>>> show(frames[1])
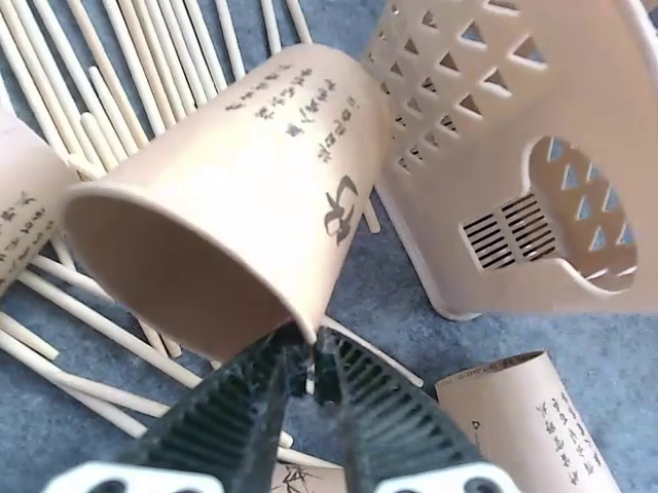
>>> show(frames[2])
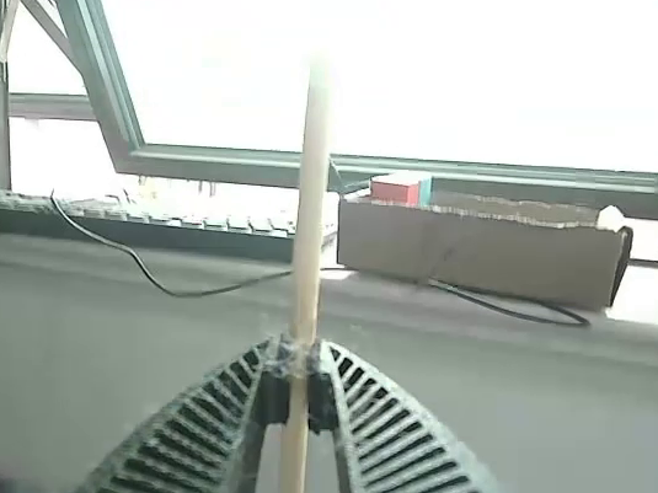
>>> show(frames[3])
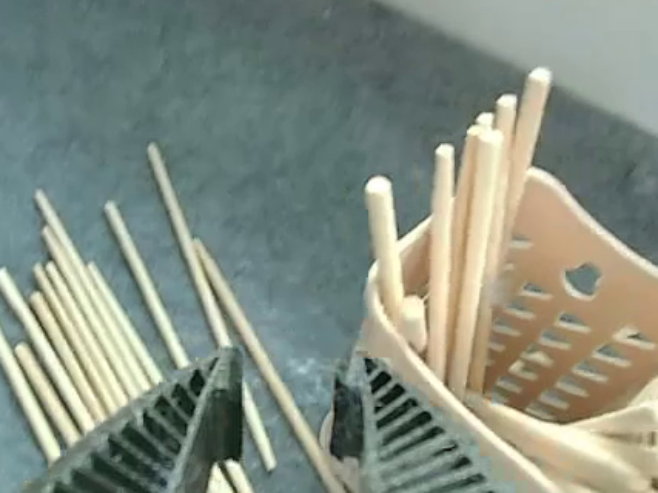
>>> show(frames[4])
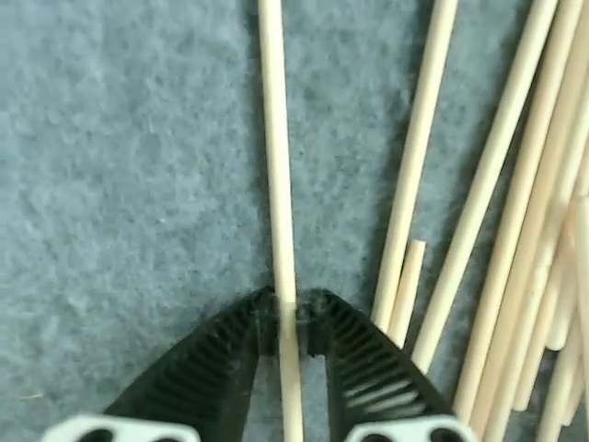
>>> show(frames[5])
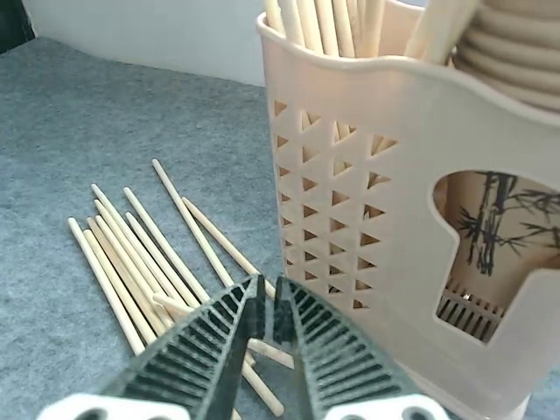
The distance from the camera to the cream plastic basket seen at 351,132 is 14.7 centimeters.
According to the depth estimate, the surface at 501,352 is 14.9 centimeters from the camera.
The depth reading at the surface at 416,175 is 13.2 centimeters.
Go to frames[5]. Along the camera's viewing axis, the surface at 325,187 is 16.8 centimeters out.
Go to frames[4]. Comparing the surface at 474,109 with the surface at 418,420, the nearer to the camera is the surface at 418,420.
